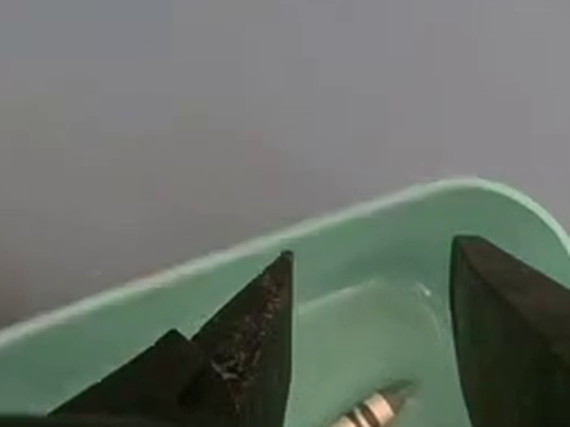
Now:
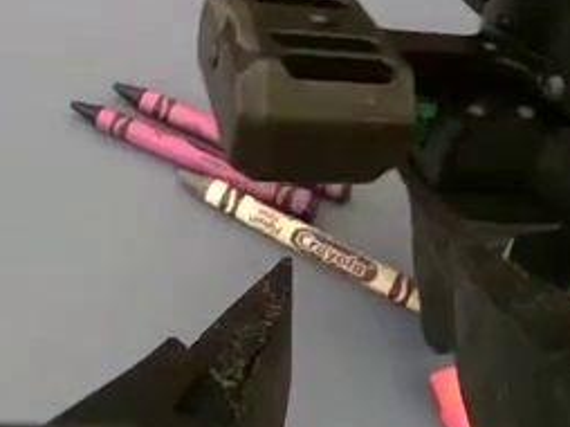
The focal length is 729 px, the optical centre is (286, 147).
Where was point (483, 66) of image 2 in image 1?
out of view
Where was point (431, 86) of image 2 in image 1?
out of view
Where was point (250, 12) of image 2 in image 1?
moved
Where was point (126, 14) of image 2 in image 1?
out of view
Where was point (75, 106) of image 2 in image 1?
out of view
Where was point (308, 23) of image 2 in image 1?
out of view
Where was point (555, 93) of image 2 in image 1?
out of view
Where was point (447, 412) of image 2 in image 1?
out of view
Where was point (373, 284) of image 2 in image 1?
out of view
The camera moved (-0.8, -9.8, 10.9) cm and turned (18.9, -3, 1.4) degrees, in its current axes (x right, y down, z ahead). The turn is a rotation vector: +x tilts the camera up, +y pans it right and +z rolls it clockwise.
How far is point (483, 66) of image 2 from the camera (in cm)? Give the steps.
In image 1: out of view, so can't triangulate
Depth ≈ 15.8 cm
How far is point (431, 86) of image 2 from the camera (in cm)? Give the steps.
In image 1: out of view, so can't triangulate
Depth ≈ 15.7 cm
